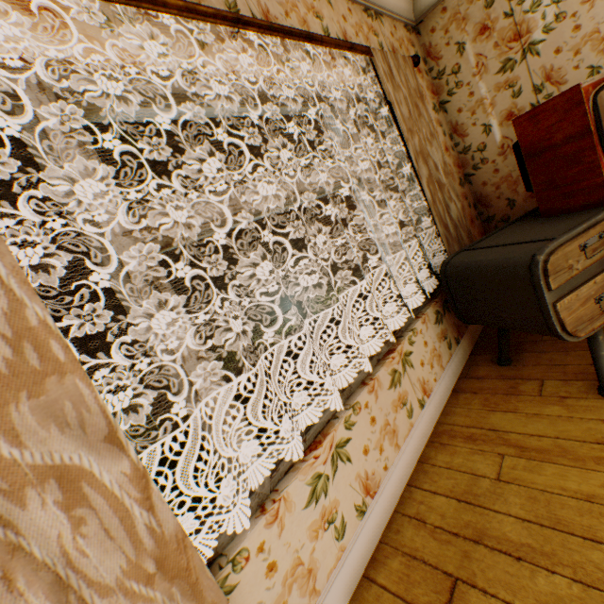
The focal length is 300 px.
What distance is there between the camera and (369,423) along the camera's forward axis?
5.38 ft

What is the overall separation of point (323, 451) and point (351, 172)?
1709mm

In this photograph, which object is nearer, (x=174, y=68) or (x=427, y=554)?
(x=174, y=68)

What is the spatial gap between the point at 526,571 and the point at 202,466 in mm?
10496

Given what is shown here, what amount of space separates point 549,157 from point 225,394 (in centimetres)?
227

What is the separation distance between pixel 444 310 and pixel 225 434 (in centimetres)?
202

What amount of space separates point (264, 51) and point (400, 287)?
67.7 inches

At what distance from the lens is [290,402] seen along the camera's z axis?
483 inches

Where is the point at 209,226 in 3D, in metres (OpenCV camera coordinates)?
(-0.40, -0.33, 1.30)

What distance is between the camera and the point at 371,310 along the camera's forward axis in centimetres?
1802

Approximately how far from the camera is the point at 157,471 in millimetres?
11711

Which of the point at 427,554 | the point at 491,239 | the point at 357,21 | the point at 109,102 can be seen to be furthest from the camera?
the point at 357,21

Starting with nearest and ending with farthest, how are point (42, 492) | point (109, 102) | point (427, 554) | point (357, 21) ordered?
point (42, 492)
point (109, 102)
point (427, 554)
point (357, 21)

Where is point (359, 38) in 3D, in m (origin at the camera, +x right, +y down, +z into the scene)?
(0.44, -2.02, 2.31)

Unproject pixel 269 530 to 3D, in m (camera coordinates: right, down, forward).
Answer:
(-0.12, 0.87, 1.15)

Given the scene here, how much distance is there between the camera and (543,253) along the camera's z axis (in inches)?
58.6

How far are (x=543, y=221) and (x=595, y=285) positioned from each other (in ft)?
1.90

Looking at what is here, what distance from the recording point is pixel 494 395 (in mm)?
2066

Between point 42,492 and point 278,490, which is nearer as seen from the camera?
point 42,492

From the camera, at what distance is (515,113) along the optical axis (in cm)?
292

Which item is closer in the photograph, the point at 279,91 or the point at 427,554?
the point at 427,554

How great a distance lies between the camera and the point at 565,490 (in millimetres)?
1358

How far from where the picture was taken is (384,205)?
2.25 meters
